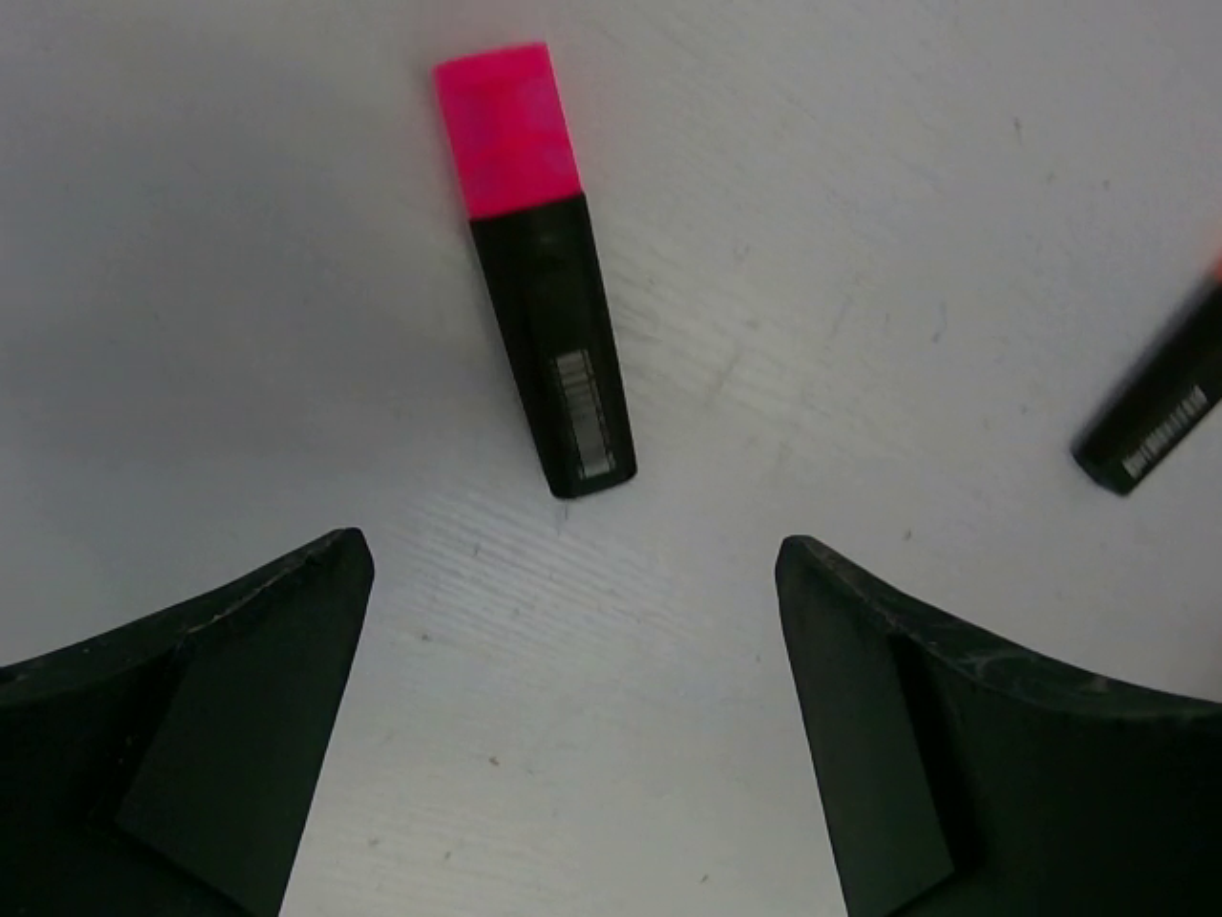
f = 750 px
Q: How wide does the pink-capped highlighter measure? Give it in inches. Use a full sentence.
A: The breadth of the pink-capped highlighter is about 1.0in.
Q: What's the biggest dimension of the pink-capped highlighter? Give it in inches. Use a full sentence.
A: Measured along its longest side, the pink-capped highlighter is about 4.1in.
